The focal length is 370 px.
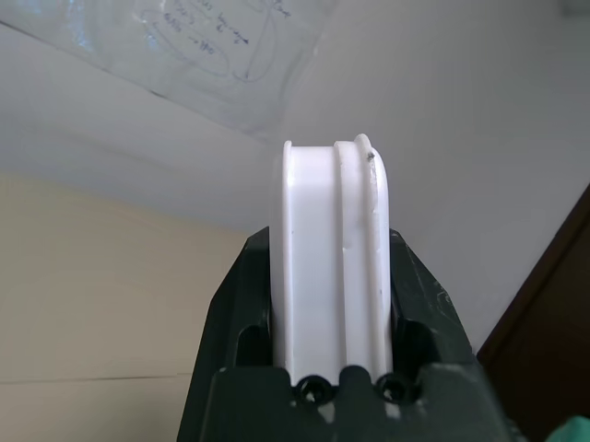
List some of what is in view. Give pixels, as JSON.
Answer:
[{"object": "pencil case", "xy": [332, 267]}]

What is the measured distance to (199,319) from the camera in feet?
1.993
